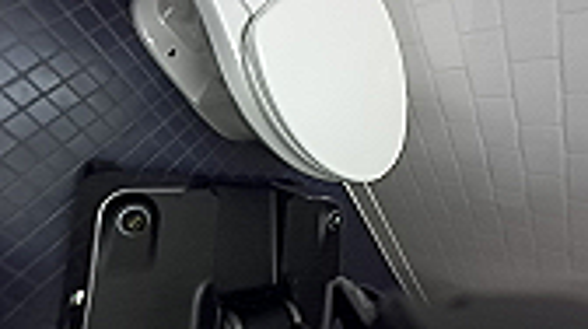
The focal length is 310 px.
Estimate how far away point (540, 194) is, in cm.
79.7
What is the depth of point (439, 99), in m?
0.781
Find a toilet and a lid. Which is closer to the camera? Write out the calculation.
Toilet: pixel (285, 68), depth ≈ 49.5 cm
Lid: pixel (323, 57), depth ≈ 54.6 cm
Compare the depths: 49.5 < 54.6
Closer: toilet
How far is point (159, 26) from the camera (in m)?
0.780
